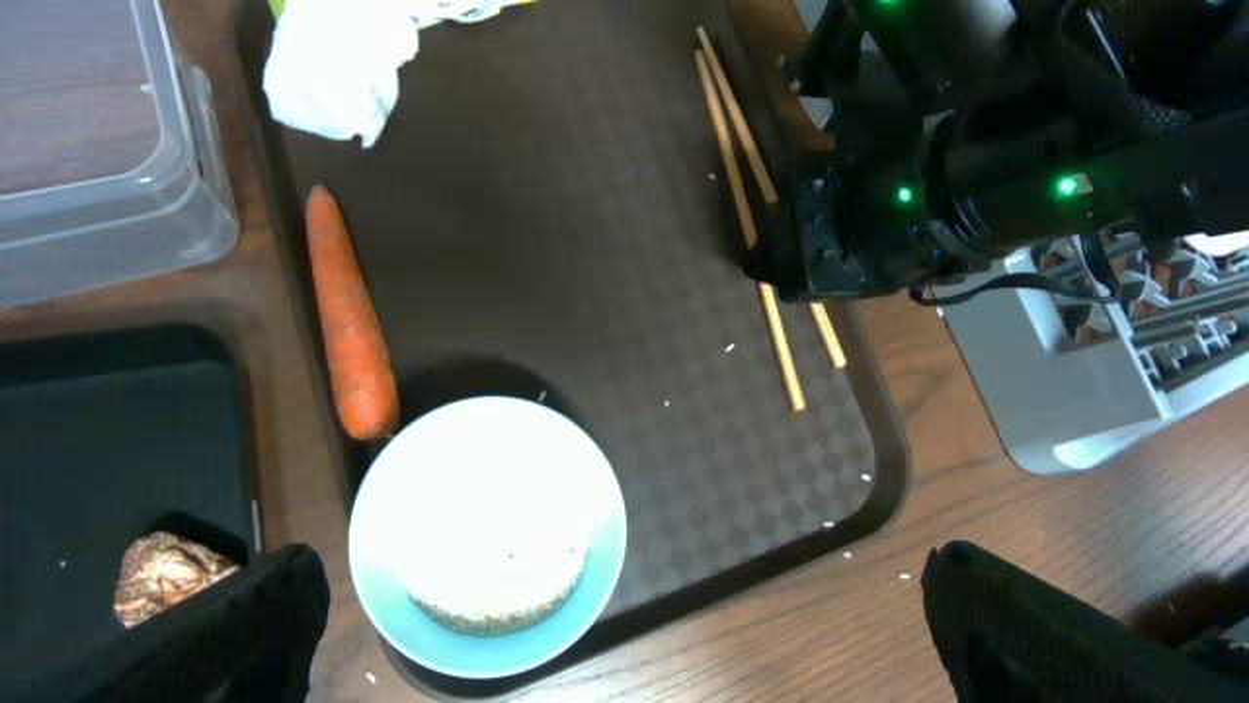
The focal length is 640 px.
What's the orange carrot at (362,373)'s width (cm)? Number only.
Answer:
2.4
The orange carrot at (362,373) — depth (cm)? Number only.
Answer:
30.1
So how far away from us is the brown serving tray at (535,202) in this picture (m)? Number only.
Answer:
0.368
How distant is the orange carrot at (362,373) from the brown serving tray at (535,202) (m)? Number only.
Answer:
0.139
